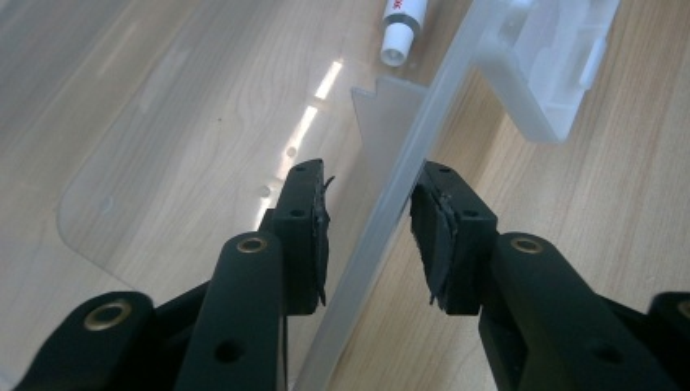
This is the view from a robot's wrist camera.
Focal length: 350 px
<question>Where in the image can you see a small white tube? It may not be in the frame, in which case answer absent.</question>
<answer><399, 25></answer>
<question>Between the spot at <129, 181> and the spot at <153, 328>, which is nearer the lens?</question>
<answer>the spot at <153, 328></answer>
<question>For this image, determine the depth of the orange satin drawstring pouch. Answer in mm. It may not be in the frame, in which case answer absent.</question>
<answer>absent</answer>
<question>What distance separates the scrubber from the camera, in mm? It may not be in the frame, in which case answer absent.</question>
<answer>absent</answer>
